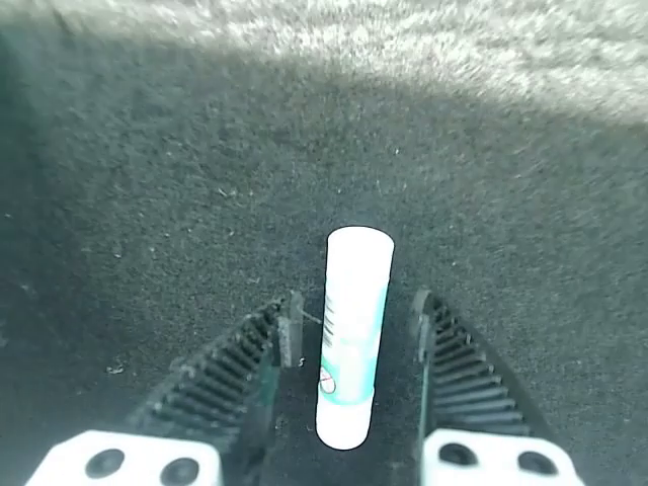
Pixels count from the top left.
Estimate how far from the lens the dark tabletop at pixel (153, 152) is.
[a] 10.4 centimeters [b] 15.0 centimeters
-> b
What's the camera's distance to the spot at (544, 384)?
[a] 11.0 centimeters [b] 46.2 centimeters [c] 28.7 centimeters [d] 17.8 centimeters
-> d
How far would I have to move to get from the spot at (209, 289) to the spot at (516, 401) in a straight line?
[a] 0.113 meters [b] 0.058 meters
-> a
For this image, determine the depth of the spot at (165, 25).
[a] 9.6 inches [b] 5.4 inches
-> b
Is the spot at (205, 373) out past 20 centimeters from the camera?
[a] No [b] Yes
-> a
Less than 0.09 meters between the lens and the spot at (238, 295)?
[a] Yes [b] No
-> b
